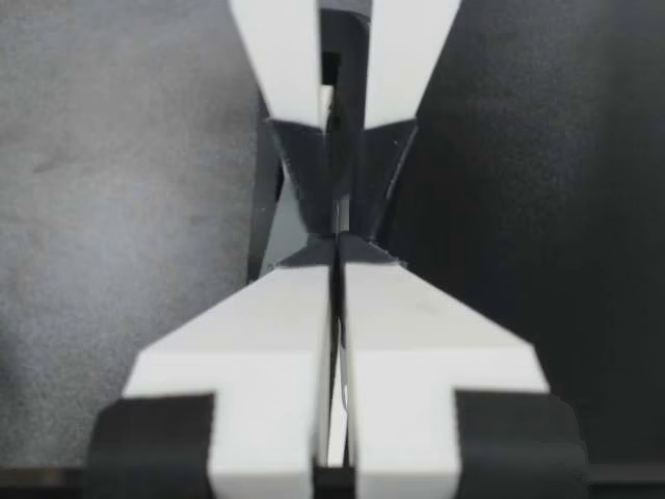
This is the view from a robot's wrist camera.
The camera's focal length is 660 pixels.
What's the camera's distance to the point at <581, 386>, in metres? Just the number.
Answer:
0.361
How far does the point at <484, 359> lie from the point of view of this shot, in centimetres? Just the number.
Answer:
6.6
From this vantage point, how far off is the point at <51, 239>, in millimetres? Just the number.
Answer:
402
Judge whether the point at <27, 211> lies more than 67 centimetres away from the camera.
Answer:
No.
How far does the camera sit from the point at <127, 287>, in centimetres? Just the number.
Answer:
39.4
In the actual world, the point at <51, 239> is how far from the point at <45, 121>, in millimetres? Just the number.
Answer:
75
